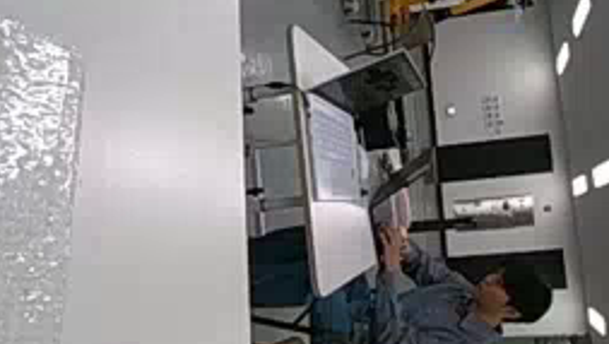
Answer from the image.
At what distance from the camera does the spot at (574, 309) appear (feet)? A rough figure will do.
23 feet
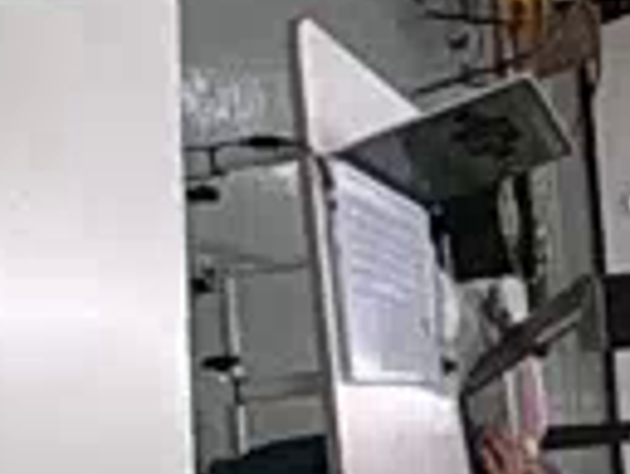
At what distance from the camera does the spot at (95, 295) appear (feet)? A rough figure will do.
2 feet
